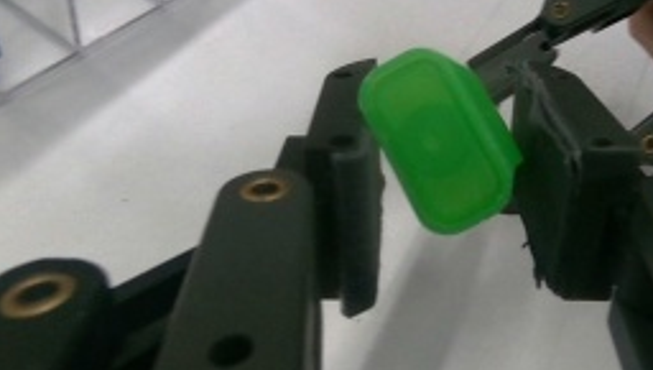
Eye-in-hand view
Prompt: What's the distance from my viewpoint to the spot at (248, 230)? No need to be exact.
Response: 3 in

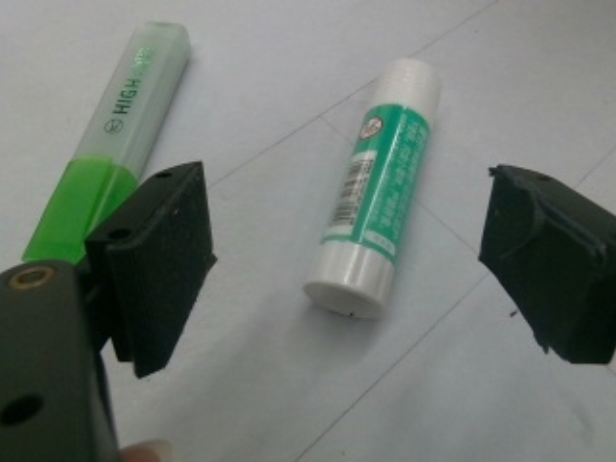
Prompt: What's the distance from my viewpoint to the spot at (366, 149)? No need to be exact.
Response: 5 in

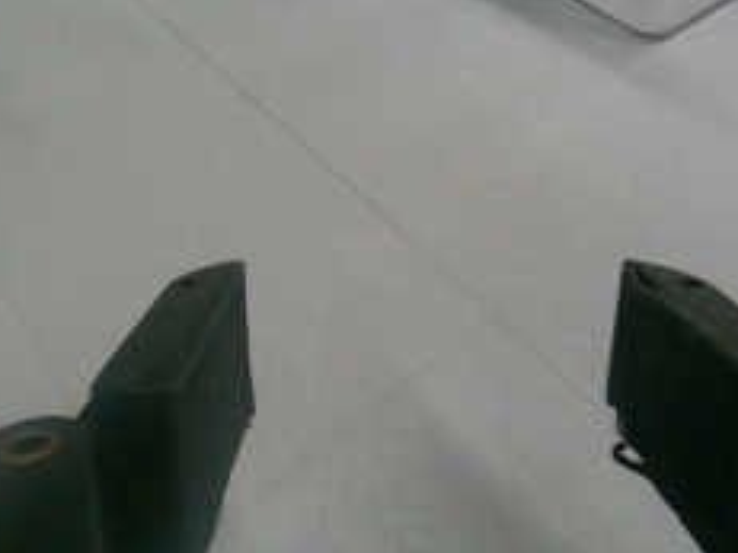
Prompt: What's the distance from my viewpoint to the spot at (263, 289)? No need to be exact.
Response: 7 in

